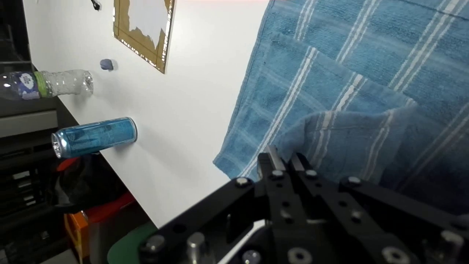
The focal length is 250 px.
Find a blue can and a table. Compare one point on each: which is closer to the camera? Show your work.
Blue can: pixel (97, 137), depth ~ 55.2 cm
Table: pixel (191, 121), depth ~ 46.2 cm
Comparison: 46.2 < 55.2
Answer: table
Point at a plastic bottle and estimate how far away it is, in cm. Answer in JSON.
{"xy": [62, 83], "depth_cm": 68.7}
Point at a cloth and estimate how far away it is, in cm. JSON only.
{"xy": [414, 44], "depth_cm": 22.0}
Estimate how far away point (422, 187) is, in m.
0.235
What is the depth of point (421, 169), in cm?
23.2
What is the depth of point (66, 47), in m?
0.805
